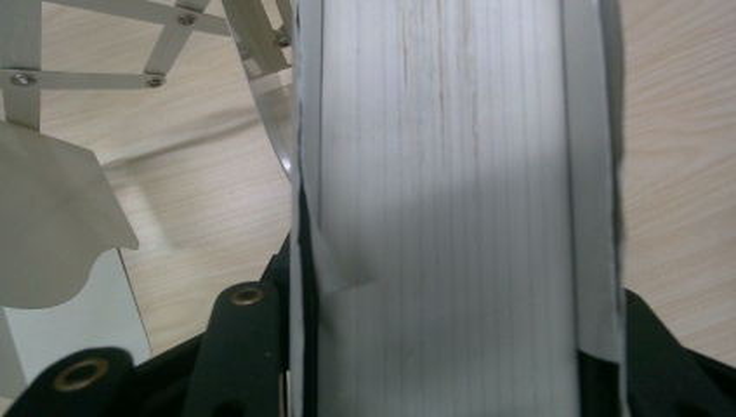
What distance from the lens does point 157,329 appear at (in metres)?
0.268

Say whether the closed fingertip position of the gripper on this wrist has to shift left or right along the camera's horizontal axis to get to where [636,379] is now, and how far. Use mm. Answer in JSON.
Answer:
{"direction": "right", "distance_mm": 30}

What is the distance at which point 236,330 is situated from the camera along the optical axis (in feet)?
0.210

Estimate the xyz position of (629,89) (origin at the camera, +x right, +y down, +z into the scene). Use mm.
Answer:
(210, -96, 300)

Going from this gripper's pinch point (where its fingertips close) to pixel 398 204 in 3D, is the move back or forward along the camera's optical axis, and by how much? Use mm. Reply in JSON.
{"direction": "back", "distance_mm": 45}

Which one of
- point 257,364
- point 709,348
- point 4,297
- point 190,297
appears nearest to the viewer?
point 257,364

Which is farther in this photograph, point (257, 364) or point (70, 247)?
point (70, 247)

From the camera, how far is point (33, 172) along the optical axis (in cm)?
19.0

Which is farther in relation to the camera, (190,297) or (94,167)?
(190,297)

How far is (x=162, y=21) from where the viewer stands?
0.174m

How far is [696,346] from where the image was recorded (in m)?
0.292

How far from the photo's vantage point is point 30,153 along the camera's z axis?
7.65 inches

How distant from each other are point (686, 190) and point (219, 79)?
37.5 centimetres

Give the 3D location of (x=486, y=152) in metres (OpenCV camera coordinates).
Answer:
(0.022, -0.010, 0.069)

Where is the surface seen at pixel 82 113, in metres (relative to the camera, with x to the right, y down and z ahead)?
(-0.209, -0.070, 0.274)

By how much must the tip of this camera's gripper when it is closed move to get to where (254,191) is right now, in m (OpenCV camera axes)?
(-0.094, -0.020, 0.164)

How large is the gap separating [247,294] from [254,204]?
0.212m

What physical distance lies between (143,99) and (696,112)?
43.3cm

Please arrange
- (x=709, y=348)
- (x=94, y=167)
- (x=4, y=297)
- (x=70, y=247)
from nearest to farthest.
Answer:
(x=4, y=297), (x=70, y=247), (x=94, y=167), (x=709, y=348)

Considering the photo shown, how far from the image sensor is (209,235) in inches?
10.80

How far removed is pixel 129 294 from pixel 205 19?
0.198 metres

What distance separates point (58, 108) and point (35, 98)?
0.104 m

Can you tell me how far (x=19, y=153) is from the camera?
0.618 ft

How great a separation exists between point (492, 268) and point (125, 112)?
30.1 centimetres

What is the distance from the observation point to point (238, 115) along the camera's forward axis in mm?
280

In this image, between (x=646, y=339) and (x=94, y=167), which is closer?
(x=646, y=339)

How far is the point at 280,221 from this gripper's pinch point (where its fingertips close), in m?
0.180
